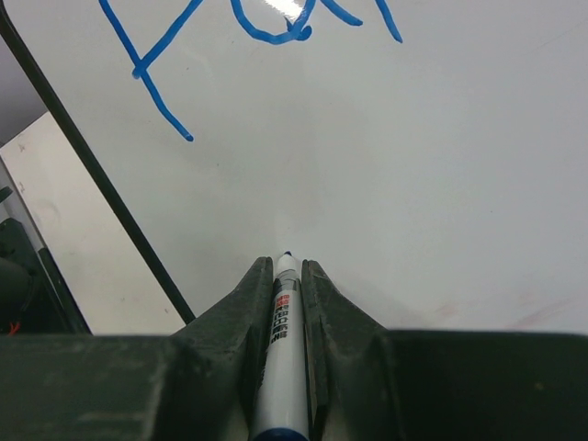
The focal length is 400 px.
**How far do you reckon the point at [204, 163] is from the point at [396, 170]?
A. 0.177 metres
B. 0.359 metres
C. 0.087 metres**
C.

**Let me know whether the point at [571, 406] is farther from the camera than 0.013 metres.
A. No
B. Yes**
B.

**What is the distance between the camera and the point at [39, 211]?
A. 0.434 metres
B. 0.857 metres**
A.

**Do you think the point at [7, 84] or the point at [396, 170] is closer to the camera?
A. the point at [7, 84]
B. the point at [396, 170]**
B.

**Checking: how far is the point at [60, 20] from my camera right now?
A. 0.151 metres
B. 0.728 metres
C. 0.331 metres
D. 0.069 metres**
A.

